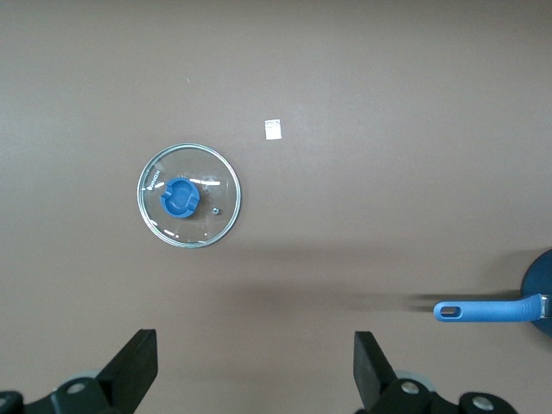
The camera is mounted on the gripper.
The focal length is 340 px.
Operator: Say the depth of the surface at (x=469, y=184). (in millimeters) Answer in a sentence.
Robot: The range from the camera to the surface at (x=469, y=184) is 528 millimeters.
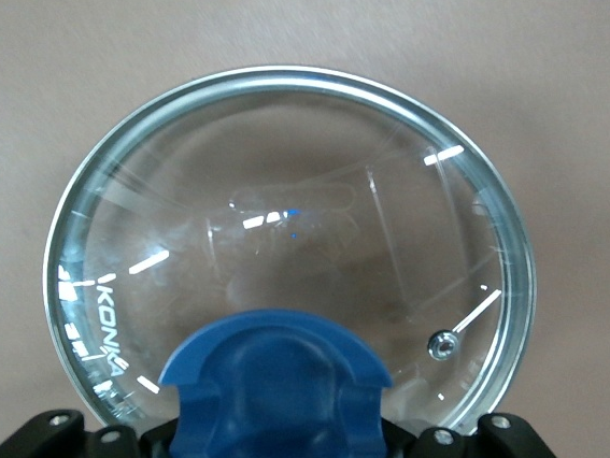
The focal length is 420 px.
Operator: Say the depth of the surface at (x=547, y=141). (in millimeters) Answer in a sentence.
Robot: The range from the camera to the surface at (x=547, y=141) is 157 millimeters.
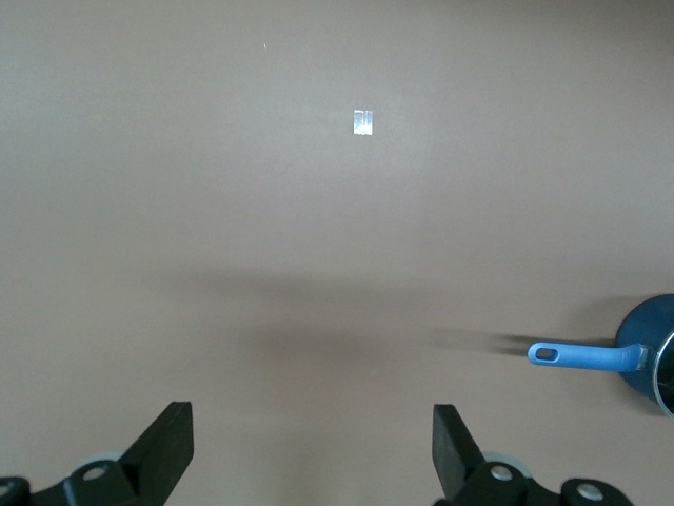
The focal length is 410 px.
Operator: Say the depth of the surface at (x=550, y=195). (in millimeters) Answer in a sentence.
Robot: The range from the camera to the surface at (x=550, y=195) is 560 millimeters.
